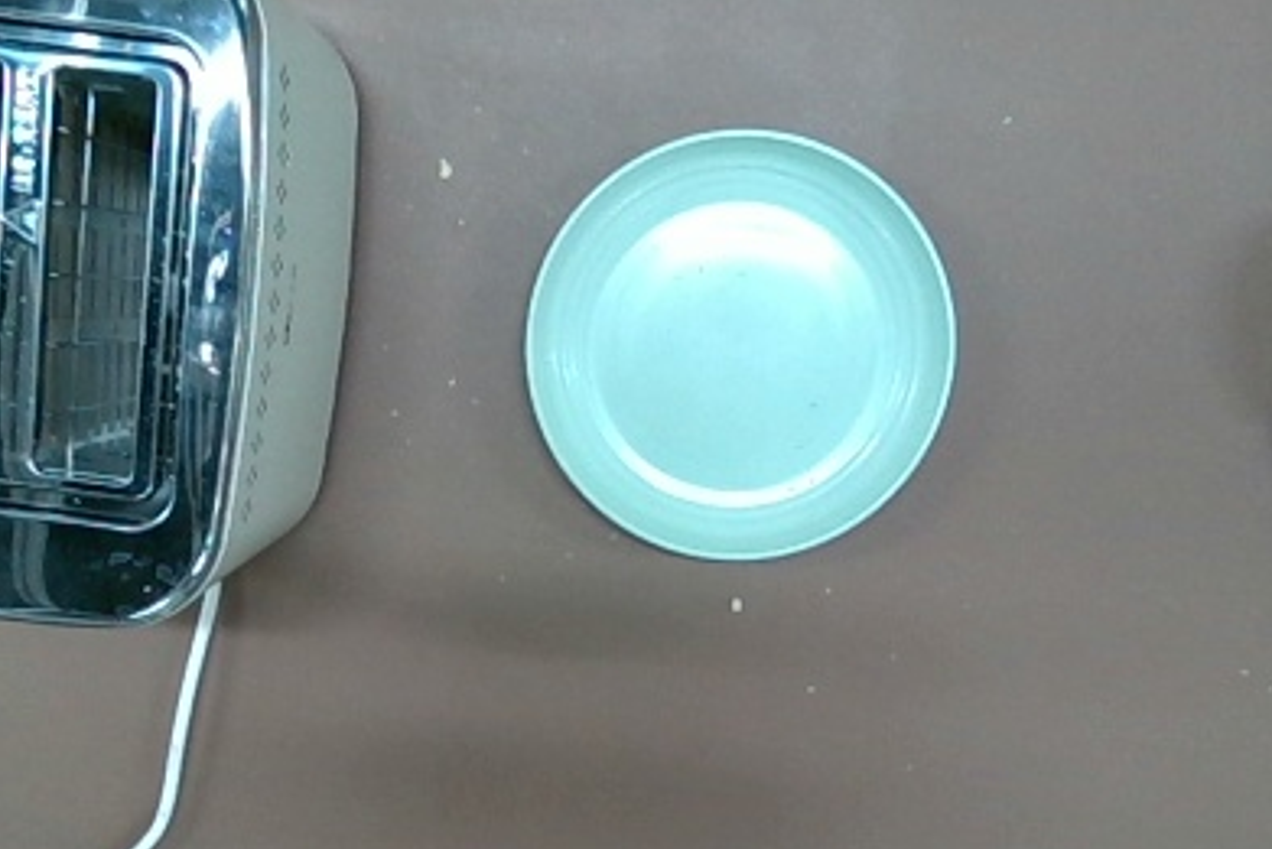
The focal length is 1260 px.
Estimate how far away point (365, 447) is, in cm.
61.8
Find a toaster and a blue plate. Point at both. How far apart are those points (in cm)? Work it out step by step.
Toaster: at (89, 138), depth: about 43.7 cm
Blue plate: at (740, 323), depth: about 59.8 cm
Difference in the image plane: about 25.0 cm
Depth difference = 59.8 - 43.7 = 16.1 cm
Total distance = sqrt(difference in the image plane^2 + depth difference^2) = sqrt(25.0^2 + 16.1^2) = 29.7 cm
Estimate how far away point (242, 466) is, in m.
0.450
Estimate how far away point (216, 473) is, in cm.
43.9
